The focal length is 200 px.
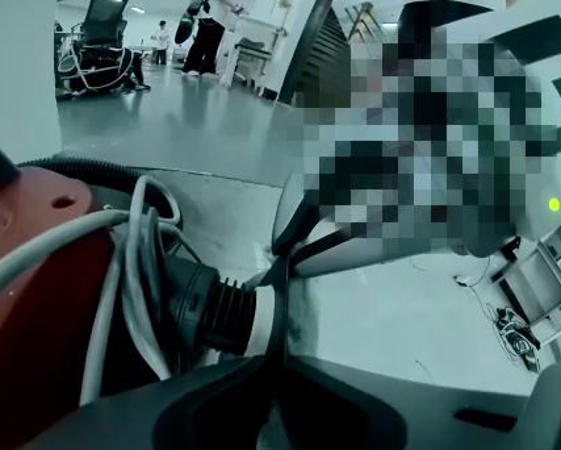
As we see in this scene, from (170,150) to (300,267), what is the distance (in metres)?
0.467

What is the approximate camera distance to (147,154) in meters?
0.395

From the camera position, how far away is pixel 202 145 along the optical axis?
1.687ft

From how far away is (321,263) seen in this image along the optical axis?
118 mm

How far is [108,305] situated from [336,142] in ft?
0.477

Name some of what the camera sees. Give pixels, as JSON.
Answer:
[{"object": "white cord", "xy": [137, 315]}]

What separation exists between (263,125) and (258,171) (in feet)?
1.710

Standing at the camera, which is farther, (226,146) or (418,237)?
(226,146)

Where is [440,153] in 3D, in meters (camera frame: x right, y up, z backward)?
(0.081, 0.039, -0.086)

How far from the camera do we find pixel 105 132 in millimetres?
433

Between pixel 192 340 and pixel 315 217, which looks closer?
pixel 192 340

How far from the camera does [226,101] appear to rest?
45.13 inches

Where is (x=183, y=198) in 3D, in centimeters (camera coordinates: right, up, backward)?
(-16.9, 5.1, -32.9)

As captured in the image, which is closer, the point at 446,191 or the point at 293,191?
the point at 446,191

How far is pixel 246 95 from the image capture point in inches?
64.67

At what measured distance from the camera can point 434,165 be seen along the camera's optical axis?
89 mm

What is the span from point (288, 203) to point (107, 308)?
0.114 metres

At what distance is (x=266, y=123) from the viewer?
96.8 centimetres
